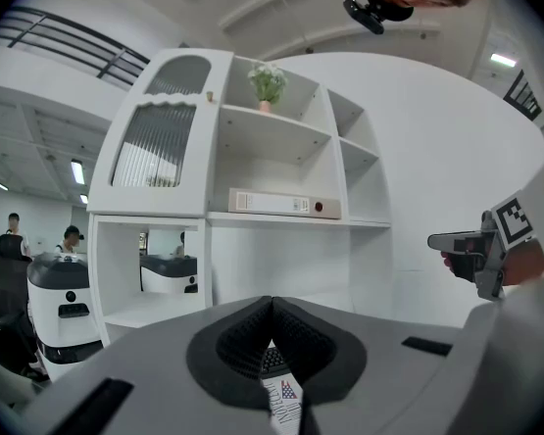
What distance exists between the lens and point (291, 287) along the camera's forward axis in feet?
3.044

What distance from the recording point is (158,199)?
267 millimetres

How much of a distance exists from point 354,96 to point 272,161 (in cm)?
94.4

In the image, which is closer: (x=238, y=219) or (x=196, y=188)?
(x=196, y=188)

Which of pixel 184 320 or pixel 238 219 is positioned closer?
pixel 184 320

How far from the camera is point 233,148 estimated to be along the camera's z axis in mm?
555

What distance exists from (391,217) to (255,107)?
776mm

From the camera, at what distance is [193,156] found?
30.1 cm

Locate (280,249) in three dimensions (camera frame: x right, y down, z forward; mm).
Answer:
(61, 219, 1003)

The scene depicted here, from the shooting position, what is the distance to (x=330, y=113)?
0.507 m

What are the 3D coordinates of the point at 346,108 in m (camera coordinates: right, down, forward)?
(0.385, -0.571, 0.632)

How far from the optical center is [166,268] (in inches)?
33.69

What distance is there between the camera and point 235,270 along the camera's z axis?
3.862 feet

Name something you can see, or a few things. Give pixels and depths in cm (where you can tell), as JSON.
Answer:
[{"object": "booklet", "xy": [282, 407]}, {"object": "binder", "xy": [282, 202], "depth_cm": 37.0}]

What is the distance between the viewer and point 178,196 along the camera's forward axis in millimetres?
281

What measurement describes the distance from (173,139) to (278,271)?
93.8 cm

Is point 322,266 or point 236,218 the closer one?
point 236,218

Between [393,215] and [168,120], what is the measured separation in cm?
103.4
